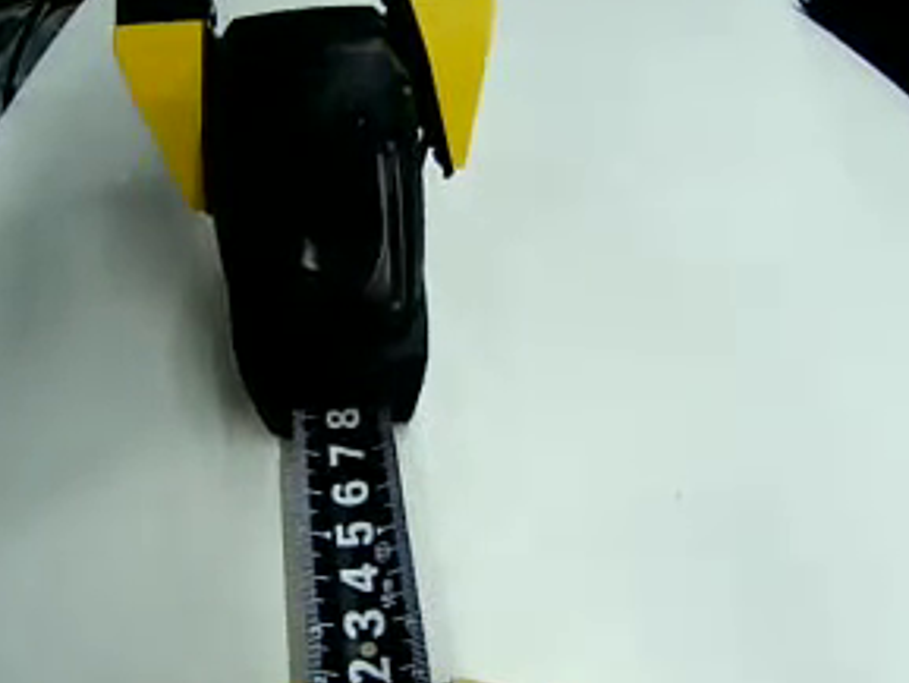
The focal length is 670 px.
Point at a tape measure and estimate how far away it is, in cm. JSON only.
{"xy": [356, 609], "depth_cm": 12.9}
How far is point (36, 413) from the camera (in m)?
0.173
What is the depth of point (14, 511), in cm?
15.3
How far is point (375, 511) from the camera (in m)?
0.141
